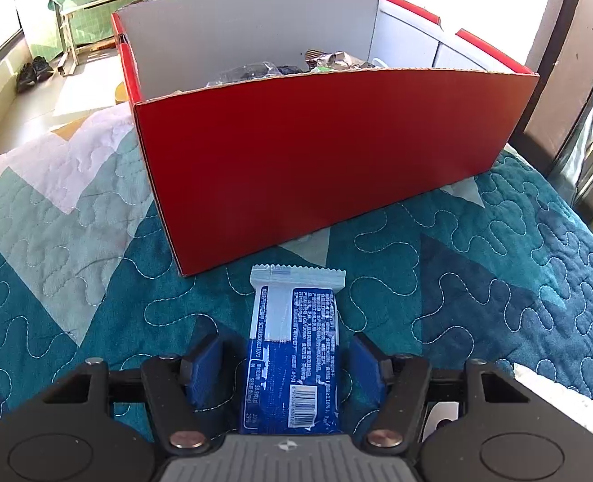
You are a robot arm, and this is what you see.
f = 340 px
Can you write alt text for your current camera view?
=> A black gripper reaches around a blue and white wrapped packet in front of an open red box on a patchwork quilt.
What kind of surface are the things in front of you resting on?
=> They're on a quilted cover with teal, blue and pale patches.
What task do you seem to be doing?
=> Picking up a blue packet
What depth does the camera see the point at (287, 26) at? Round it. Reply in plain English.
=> About 28 cm from the camera.
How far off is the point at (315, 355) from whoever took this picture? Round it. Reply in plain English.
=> Approximately 14 cm.
